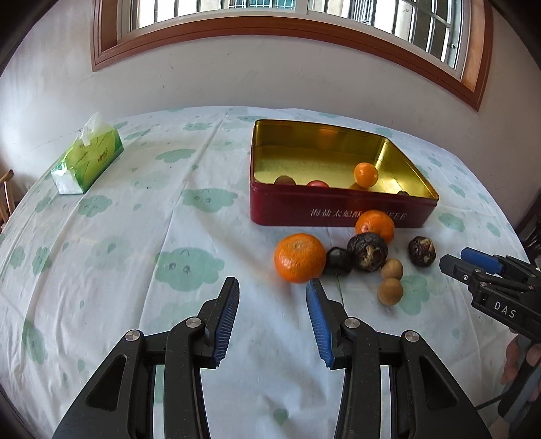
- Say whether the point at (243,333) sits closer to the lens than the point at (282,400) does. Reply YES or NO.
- NO
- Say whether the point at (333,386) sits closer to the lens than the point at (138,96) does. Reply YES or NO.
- YES
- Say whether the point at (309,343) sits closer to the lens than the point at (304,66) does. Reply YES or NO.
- YES
